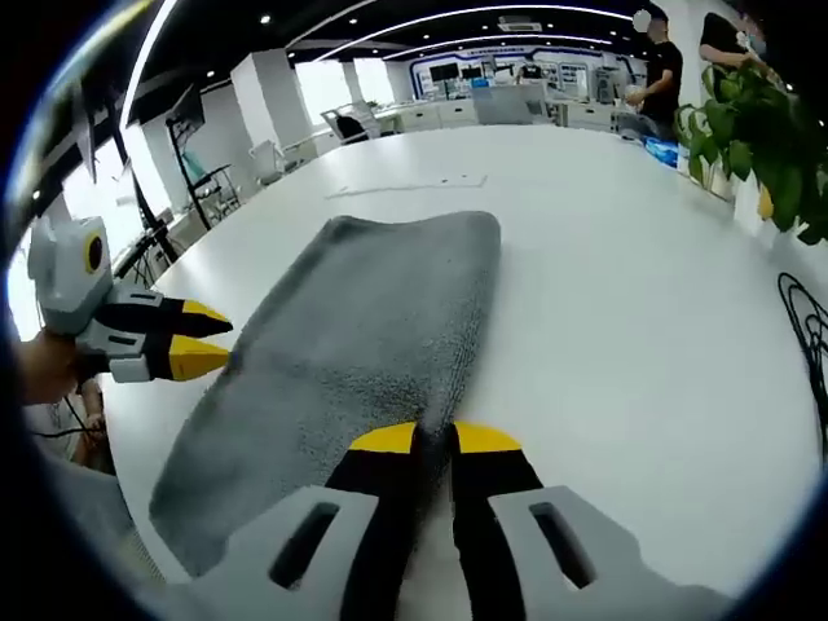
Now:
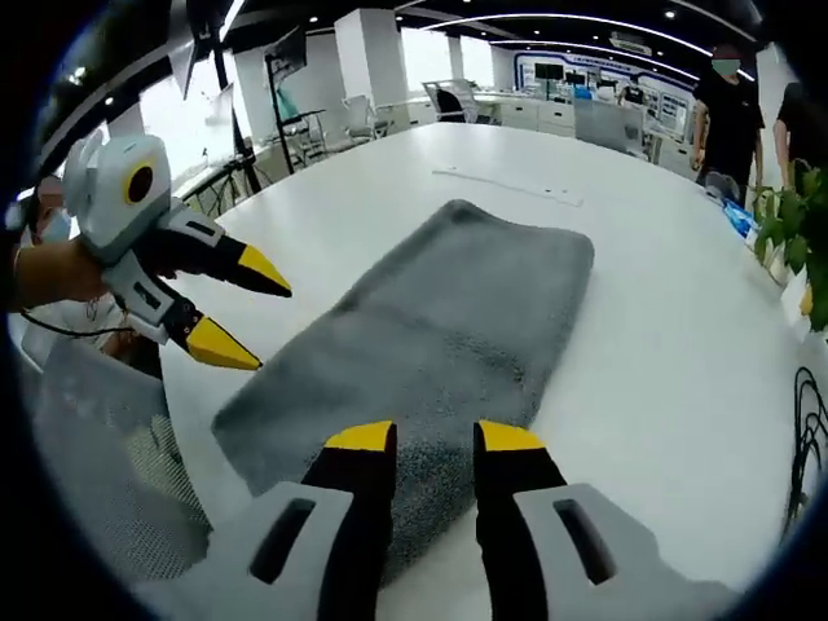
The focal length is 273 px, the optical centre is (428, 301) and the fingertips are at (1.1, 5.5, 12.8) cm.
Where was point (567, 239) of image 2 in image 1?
[462, 222]
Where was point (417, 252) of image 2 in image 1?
[296, 286]
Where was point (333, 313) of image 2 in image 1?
[218, 384]
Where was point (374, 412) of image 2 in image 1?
[278, 472]
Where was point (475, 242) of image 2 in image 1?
[358, 255]
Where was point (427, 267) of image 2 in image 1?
[308, 300]
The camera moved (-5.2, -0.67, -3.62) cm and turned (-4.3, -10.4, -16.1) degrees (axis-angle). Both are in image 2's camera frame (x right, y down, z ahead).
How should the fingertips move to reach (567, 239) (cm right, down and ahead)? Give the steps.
Match in image 1: (462, 222)
Lens distortion: too large to triangulate
Depth by eye ≈ 24.4 cm
Right of the camera ≈ 13.9 cm
Down from the camera ≈ -6.1 cm
Offset = (right, down, depth) − fingertips = (13.9, -6.1, 24.4) − (1.1, 5.5, 12.8) = (12.8, -11.6, 11.6) cm
Between the fingers? no
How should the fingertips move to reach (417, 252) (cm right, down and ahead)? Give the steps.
Match in image 1: (296, 286)
Lens distortion: too large to triangulate
Depth by eye ≈ 27.2 cm
Right of the camera = (x − centre x) × depth ÷ focal length = (417 − 428) × 27.2 ÷ 273 = -1.1 cm
Down from the camera = (y − centre y) × depth ÷ focal length = (252 − 301) × 27.2 ÷ 273 = -4.9 cm
Offset = (right, down, depth) − fingertips = (-1.1, -4.9, 27.2) − (1.1, 5.5, 12.8) = (-2.2, -10.4, 14.4) cm
Between the fingers? no
